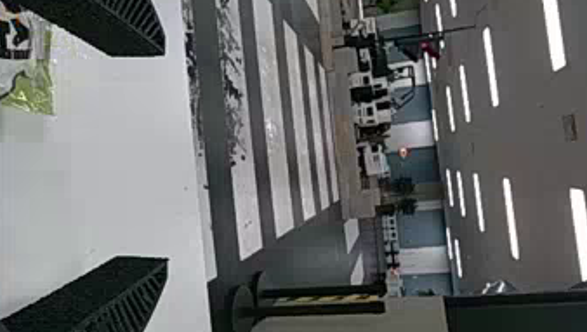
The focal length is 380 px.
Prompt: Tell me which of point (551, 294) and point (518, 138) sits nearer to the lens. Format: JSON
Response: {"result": "point (551, 294)"}

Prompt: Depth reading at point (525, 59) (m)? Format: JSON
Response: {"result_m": 4.41}

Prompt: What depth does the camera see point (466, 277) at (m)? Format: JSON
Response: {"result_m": 10.61}

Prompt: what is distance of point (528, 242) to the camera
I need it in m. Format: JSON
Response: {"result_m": 5.10}

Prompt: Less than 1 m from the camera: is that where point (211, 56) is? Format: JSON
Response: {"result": false}

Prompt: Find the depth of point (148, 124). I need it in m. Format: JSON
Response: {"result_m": 0.50}

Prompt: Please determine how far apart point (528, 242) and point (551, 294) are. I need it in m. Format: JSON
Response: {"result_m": 4.48}

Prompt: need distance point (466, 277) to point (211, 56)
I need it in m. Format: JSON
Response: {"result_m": 10.60}

